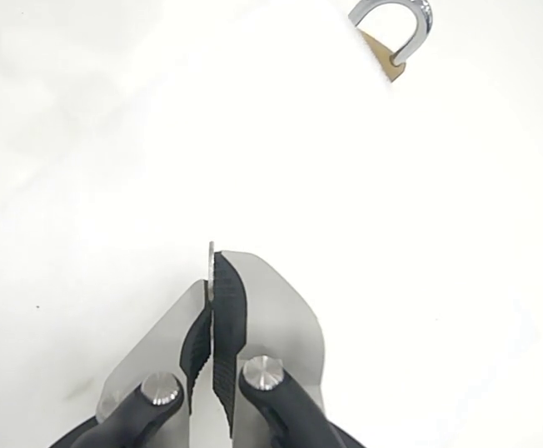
Operator: How far back from the lens is the lock at column 389, row 61?
(A) 8.5 cm
(B) 13.8 cm
(C) 22.3 cm
(D) 5.3 cm
Robot: C
Operator: How far back from the lens is pixel column 381, row 216?
(A) 11.1 cm
(B) 22.9 cm
(C) 47.5 cm
Robot: B
Operator: How far back from the lens is pixel column 255, row 107?
(A) 21.5 cm
(B) 11.8 cm
Robot: A
